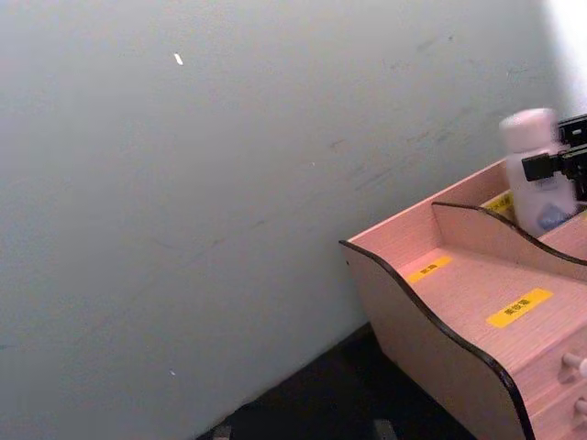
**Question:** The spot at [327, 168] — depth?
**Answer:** 0.402 m

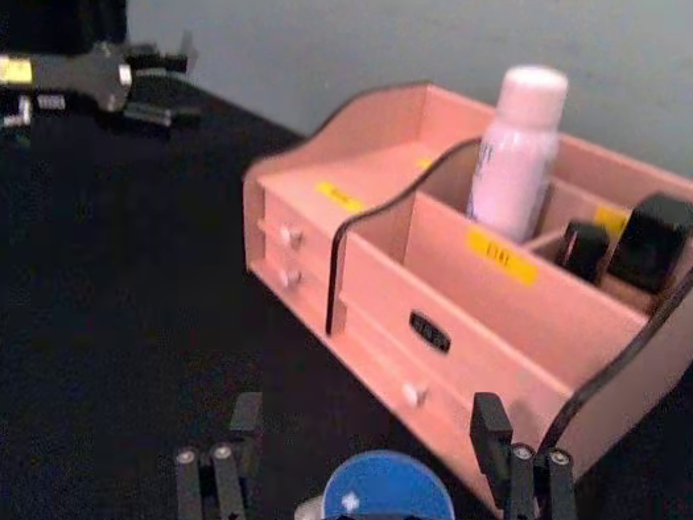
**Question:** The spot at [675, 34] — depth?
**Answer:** 0.374 m

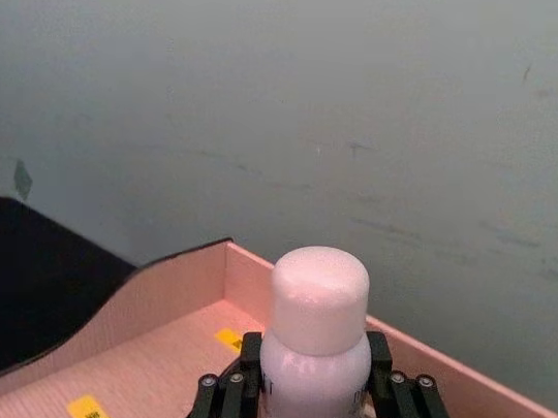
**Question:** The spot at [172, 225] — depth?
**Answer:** 0.498 m

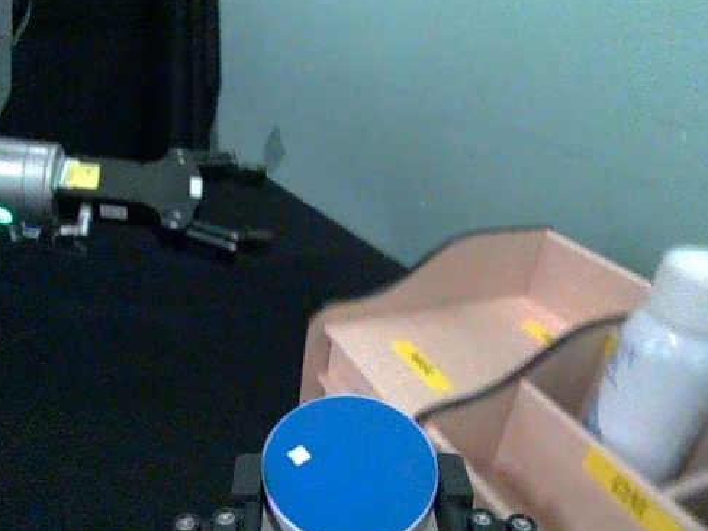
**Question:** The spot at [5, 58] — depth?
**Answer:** 0.317 m

